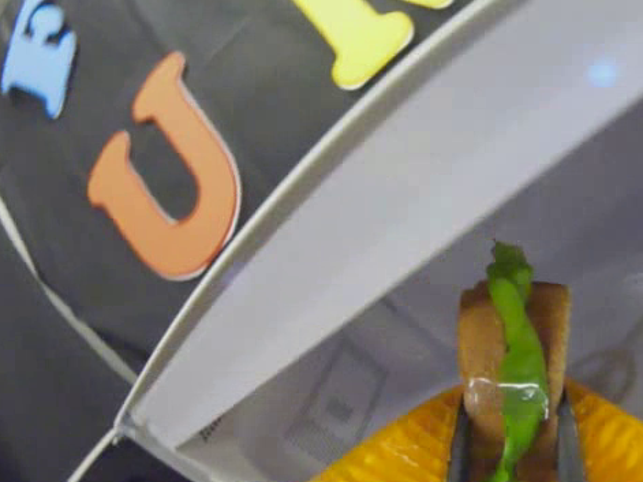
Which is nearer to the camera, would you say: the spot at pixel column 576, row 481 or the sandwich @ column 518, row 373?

the spot at pixel column 576, row 481

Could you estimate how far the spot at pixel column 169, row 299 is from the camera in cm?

71.6 cm

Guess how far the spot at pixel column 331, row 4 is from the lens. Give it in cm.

48.6 cm

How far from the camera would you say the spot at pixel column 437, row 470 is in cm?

9.2 cm

